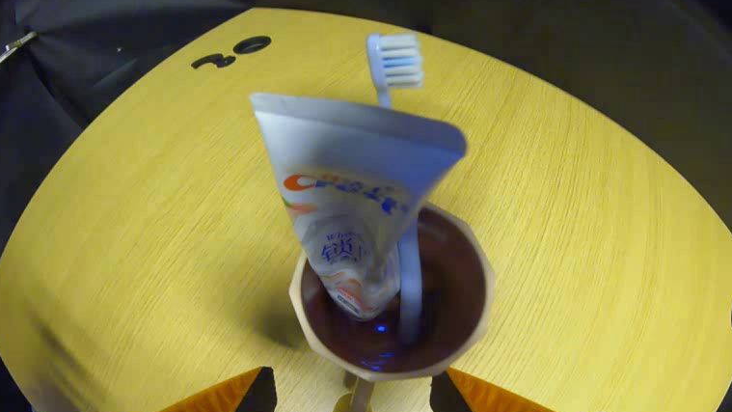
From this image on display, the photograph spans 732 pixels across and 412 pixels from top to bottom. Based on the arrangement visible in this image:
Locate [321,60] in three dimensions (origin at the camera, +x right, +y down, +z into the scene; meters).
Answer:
(-0.049, -0.200, 0.333)

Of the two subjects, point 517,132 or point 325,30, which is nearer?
point 517,132

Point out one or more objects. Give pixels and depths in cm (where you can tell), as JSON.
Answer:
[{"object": "cup", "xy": [454, 295]}, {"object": "wooden desktop", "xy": [136, 253], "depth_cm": 22.4}, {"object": "toothpaste", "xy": [348, 196]}]

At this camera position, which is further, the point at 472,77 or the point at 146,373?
the point at 472,77

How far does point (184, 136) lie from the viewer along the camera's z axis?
0.284m

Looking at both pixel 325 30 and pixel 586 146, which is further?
pixel 325 30

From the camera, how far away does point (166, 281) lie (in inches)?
8.42

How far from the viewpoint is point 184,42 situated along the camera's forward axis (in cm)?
42.0

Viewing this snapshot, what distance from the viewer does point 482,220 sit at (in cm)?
24.0

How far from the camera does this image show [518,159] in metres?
0.267

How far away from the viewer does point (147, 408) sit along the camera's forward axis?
15.9 centimetres

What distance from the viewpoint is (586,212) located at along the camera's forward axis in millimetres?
242

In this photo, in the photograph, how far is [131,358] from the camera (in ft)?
0.588

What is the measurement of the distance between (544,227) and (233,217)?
263mm

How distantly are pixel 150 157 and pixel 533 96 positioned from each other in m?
0.439

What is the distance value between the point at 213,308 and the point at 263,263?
0.057 meters

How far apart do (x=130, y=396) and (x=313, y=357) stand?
18.6cm

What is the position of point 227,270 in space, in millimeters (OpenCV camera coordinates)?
(-108, 55, 220)
